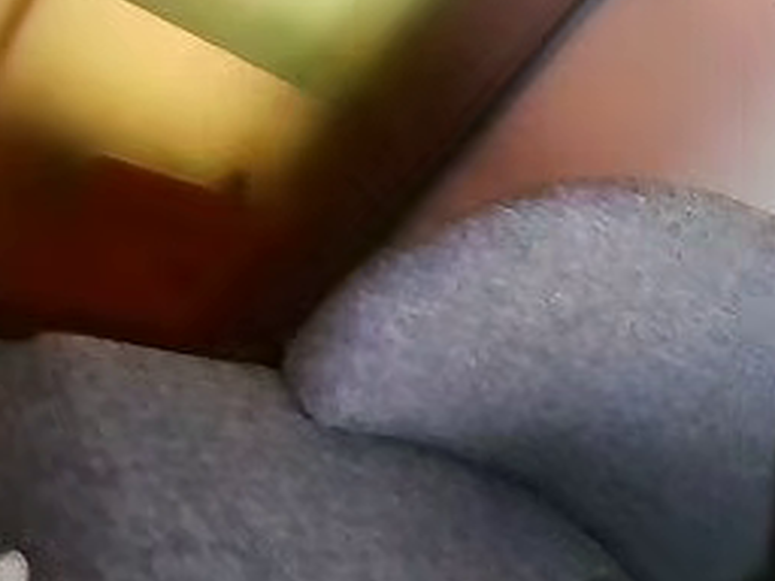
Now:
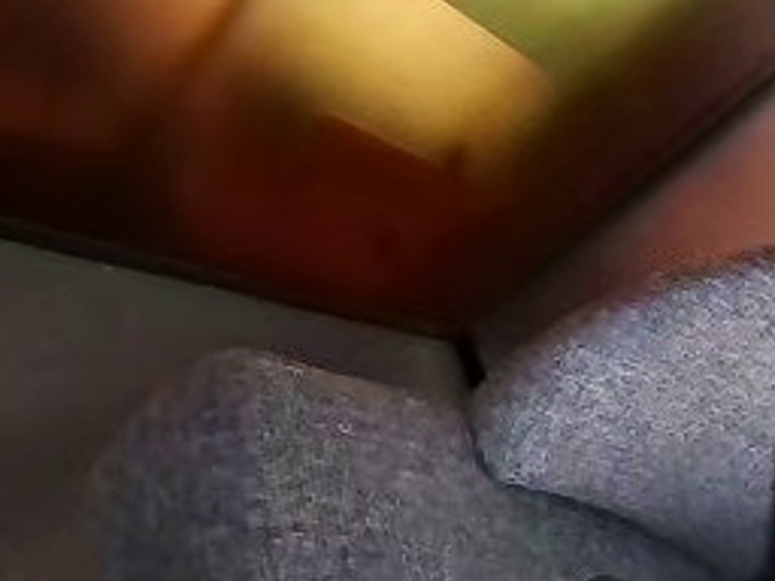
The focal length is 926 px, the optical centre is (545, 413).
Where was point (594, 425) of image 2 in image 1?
[396, 361]
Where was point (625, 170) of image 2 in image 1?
[400, 181]
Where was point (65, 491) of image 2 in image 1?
out of view
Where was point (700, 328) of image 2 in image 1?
[467, 261]
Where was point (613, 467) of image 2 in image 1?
[420, 398]
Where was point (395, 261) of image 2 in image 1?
[197, 297]
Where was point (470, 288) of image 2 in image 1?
[278, 315]
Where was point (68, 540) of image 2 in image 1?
out of view
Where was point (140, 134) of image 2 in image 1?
out of view
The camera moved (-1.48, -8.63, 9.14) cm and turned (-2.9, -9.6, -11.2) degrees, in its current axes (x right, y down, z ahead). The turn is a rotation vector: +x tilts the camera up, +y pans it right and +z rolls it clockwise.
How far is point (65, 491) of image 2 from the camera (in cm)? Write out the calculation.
Match in image 1: out of view, so can't triangulate
Depth ≈ 75.9 cm
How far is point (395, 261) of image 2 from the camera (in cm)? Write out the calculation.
Match in image 1: (197, 297)
Lens distortion: small
With the camera's turn undone = (197, 297) rotated by (2.9, 9.6, 11.2) degrees = (394, 207)
Parallax in y = 207 − 261 = -54 px
Pixels from centre = 207 − 413 = -206 px
Depth = (focal length × move down − pixels from centre × move ahead) ÷ parallax = (926 × (-8.63) − (-206) × 9.14) ÷ (-54) = (-7991.38 − (-1882.84)) ÷ (-54) = -6108.54 ÷ (-54) = 113.1 cm
